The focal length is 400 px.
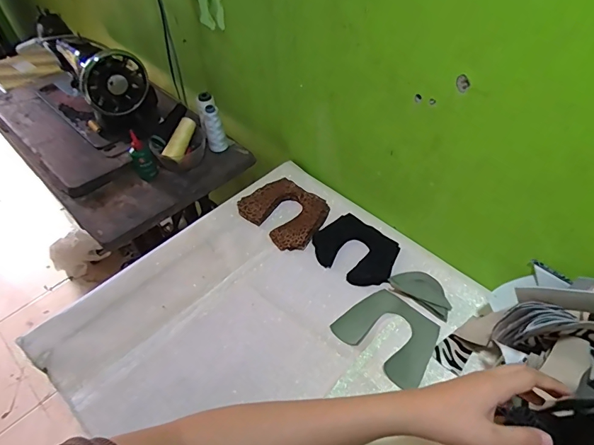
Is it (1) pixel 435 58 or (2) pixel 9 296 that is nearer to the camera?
(1) pixel 435 58

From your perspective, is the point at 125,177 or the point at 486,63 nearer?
the point at 486,63

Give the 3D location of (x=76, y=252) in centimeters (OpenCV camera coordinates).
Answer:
(-82.0, 11.2, 154.9)

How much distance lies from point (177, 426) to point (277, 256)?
0.46 metres

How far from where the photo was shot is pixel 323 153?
0.82m

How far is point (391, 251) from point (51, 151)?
802 mm

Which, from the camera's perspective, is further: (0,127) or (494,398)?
(0,127)

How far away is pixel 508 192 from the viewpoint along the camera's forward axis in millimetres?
581

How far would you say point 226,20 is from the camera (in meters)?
0.84

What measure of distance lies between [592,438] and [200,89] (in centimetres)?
102.1

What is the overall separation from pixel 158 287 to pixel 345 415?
491 millimetres

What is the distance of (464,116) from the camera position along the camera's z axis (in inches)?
21.76

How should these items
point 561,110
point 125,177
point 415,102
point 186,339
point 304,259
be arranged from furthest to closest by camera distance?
point 125,177 > point 304,259 > point 186,339 > point 415,102 > point 561,110

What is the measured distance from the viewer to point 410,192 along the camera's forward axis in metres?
0.72

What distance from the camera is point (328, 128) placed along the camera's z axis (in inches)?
30.04

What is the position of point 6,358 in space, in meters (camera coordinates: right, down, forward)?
(-0.968, 0.455, 1.397)

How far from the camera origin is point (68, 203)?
34.77 inches

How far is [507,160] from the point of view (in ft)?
1.81

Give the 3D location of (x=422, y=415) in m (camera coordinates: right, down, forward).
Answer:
(0.107, 0.165, 0.335)

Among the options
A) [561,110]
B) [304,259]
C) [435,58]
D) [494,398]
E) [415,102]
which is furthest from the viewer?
[304,259]

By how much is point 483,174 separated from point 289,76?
0.42 metres

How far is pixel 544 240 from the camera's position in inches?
22.58

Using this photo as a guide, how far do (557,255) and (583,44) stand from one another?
0.29m
